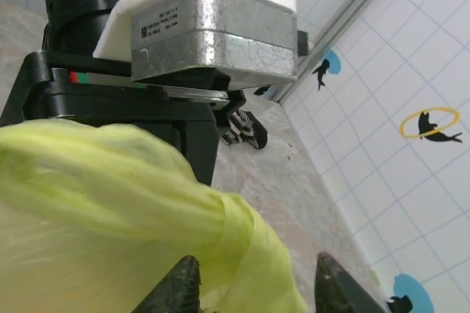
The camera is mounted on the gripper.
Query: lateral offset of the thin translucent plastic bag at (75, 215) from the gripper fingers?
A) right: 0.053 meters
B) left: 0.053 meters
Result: B)
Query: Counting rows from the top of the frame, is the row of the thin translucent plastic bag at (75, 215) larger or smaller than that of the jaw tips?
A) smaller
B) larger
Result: A)
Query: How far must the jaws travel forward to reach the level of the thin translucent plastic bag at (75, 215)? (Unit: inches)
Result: 0.5 inches.
